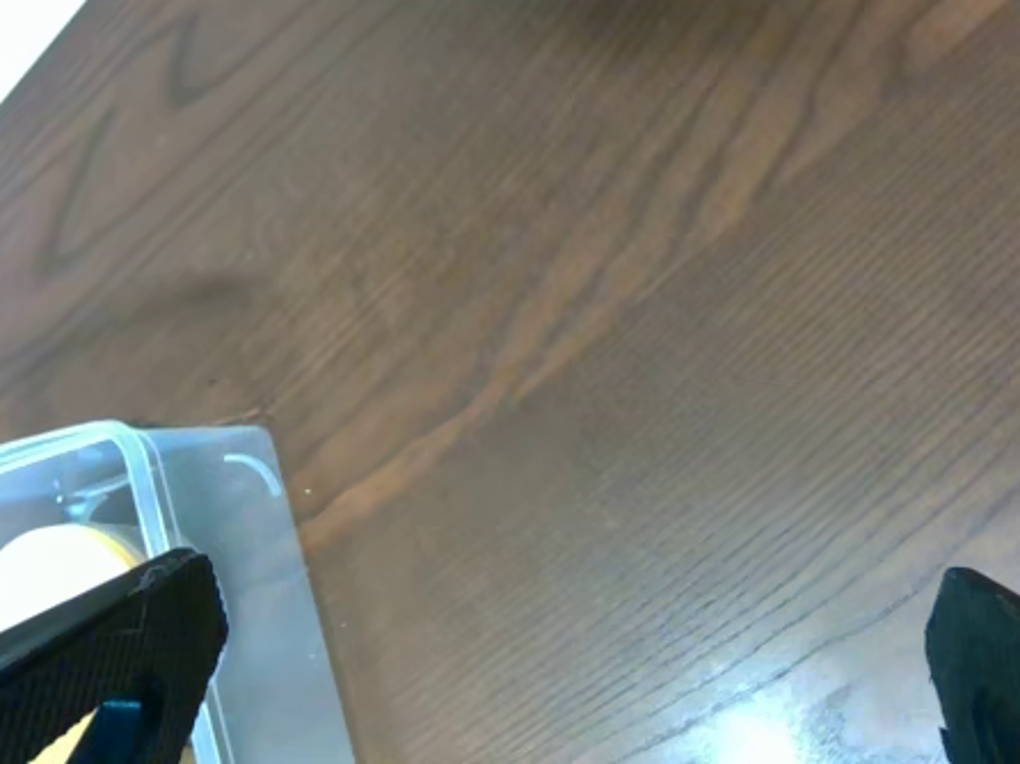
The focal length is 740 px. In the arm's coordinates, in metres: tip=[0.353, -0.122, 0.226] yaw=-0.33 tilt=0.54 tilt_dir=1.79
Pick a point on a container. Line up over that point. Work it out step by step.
Container: at (172, 486)
Where the gripper would land: (732, 444)
Offset right in the picture ~ -0.218 m
Offset up in the picture ~ -0.018 m
Picture right, in the arm's axes = (cos(yaw), sin(yaw)) = (cos(-0.33), sin(-0.33)) = (0.946, -0.324)
Picture up, in the arm's axes = (-sin(yaw), cos(yaw)) = (0.324, 0.946)
Move = offset right * picture right + offset up * picture up = -0.218 * (0.946, -0.324) + (-0.018) * (0.324, 0.946) = (-0.212, 0.054) m
New position = tip + move = (0.353, -0.122) + (-0.212, 0.054) = (0.141, -0.068) m
Distance to move = sqrt((-0.212)**2 + 0.054**2) = 0.219 m
Already lined up (within 0.02 m)? 0.219 >= 0.02, so no
